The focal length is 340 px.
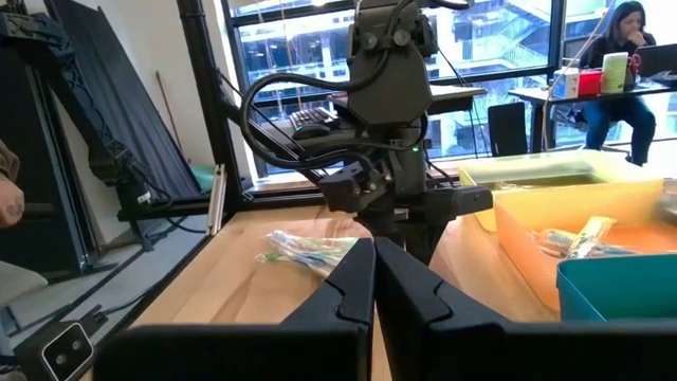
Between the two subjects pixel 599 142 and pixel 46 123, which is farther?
pixel 599 142

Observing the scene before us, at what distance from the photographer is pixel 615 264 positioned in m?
0.316

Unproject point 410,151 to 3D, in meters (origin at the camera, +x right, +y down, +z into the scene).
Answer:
(0.062, -0.036, 0.322)

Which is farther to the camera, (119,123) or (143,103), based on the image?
(143,103)

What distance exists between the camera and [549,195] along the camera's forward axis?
1.609 ft

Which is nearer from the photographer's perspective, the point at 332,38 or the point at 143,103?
the point at 143,103

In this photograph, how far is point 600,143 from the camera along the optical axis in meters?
2.761

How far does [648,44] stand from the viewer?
2.188 meters

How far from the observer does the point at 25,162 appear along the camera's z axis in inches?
83.94

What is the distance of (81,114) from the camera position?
673 mm

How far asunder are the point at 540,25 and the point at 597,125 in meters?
1.115

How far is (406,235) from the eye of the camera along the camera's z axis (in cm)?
33.2

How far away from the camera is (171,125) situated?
3.305 meters

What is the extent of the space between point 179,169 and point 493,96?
10.075 ft

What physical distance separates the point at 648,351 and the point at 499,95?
3.772 meters

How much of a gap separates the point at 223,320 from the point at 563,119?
134.65 inches

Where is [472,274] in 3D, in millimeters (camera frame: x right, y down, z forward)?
(161, 107, 432)

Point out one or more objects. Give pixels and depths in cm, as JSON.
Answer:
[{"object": "person", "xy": [624, 31], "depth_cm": 221.6}]
